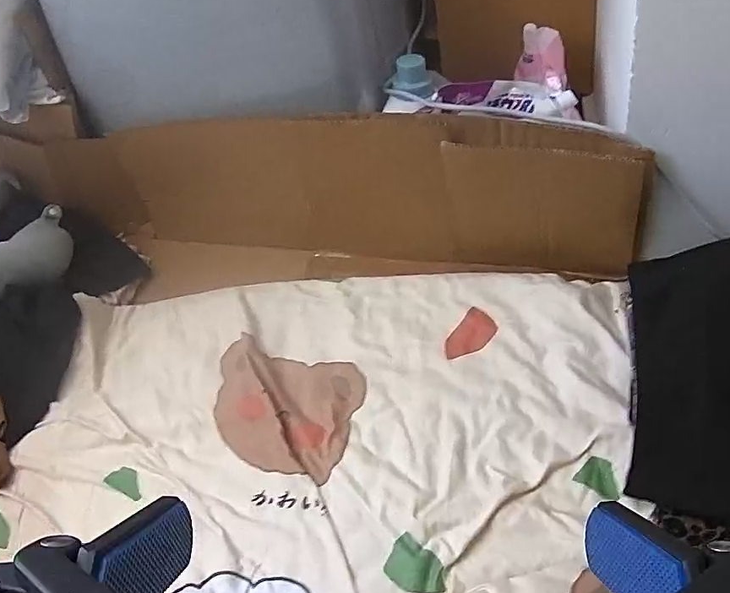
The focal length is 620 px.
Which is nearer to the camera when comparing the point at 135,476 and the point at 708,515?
the point at 708,515

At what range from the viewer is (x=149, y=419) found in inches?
27.93

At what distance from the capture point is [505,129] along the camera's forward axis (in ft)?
2.184

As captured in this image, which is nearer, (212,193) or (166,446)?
(166,446)

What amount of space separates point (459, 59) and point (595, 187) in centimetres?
39.7

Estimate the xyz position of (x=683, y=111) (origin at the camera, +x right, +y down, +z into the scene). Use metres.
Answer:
(0.323, -0.198, 0.565)

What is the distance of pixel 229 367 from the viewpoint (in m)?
0.747

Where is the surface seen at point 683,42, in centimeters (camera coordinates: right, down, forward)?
(30.2, -25.3, 51.2)

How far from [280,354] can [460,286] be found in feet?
0.782

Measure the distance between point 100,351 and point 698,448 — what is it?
0.723 metres

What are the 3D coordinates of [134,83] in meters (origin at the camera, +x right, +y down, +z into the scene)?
(-0.321, -0.302, 0.798)

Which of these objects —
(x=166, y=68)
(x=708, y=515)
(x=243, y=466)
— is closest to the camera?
(x=708, y=515)

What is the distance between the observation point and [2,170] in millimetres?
888

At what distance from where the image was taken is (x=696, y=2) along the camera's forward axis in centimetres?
47.8

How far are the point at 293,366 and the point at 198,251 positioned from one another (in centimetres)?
30.1

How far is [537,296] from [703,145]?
27.0cm

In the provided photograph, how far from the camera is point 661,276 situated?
0.613 m

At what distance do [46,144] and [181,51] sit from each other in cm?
27.4

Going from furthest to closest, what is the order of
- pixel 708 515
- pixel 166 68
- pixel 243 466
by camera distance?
pixel 166 68
pixel 243 466
pixel 708 515

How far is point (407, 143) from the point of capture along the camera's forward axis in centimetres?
72.1

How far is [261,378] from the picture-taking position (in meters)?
0.729

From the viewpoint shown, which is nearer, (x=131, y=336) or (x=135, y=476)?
(x=135, y=476)

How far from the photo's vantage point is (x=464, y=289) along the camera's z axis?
77.6cm
